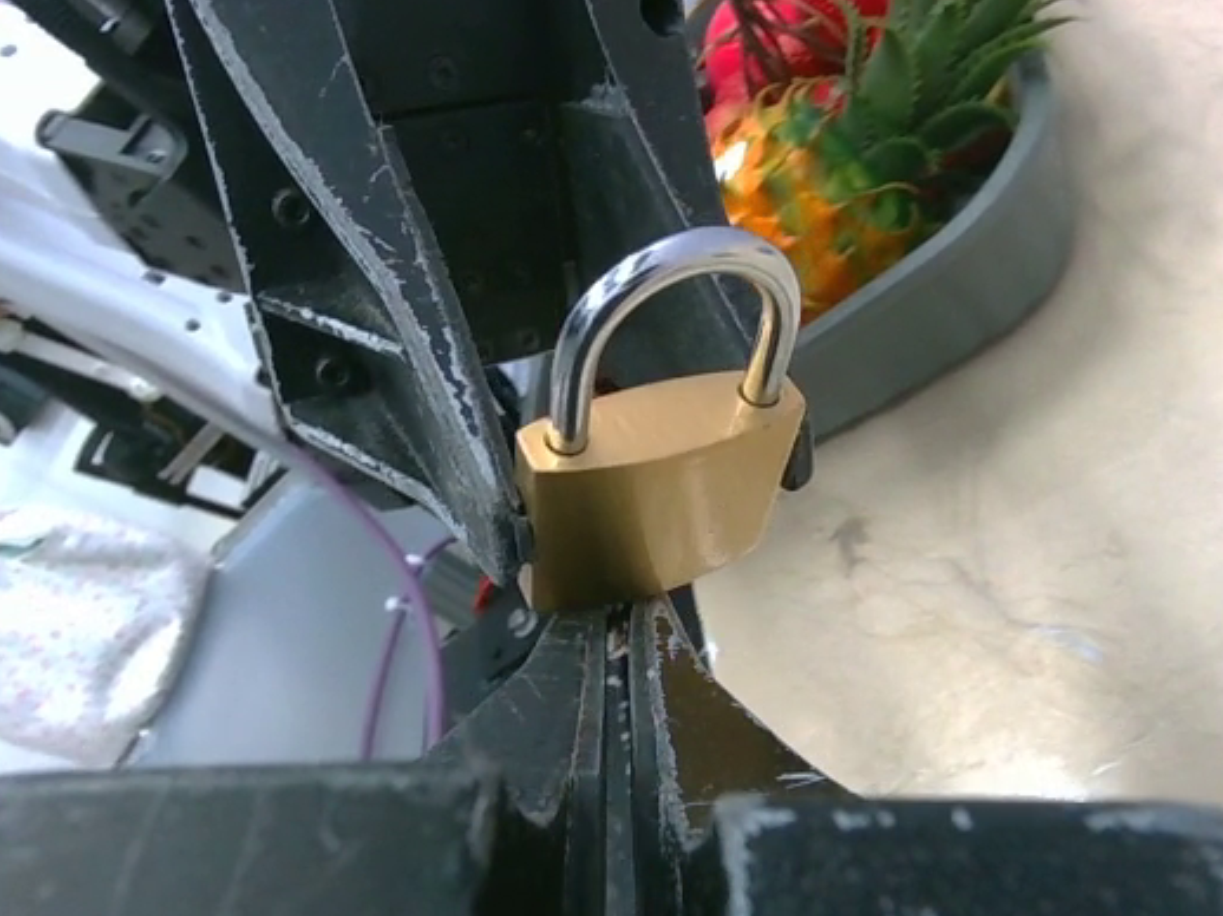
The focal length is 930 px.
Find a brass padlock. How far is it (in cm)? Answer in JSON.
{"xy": [650, 482], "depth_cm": 11.3}
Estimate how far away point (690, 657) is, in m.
0.111
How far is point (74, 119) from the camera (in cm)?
28.3
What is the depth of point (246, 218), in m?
0.155
